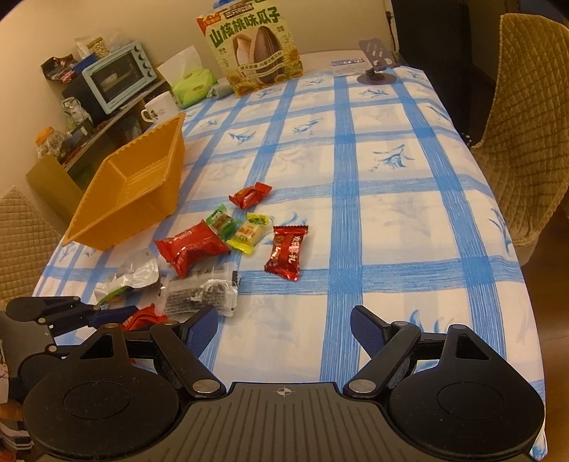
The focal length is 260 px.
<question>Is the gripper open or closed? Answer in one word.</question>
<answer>Open</answer>
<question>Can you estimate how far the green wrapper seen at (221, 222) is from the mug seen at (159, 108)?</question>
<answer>around 55.2 cm</answer>
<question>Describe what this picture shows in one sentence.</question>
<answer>A black gripper reaches over a table where small wrapped snacks are scattered near an orange bin, with a large yellow bag and other items in the background.</answer>
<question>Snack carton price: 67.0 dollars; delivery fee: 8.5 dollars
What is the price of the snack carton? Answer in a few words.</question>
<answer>67.0 dollars</answer>
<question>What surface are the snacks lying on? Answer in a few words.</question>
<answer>A table with a blue and white checked cloth</answer>
